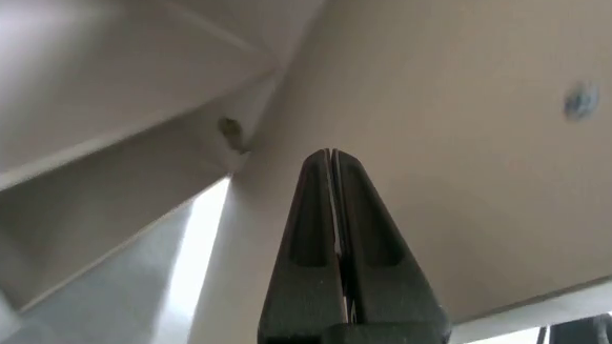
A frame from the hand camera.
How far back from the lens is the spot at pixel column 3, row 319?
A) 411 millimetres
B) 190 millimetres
A)
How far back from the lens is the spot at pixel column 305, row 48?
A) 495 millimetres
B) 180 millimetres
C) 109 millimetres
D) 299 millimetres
A)
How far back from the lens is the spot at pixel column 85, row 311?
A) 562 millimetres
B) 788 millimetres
A)
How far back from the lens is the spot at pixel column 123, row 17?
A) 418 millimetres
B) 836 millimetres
A)
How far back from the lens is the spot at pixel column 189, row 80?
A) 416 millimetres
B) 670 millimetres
A)
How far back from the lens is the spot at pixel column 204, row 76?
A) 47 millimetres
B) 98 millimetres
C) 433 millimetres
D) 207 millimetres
C)
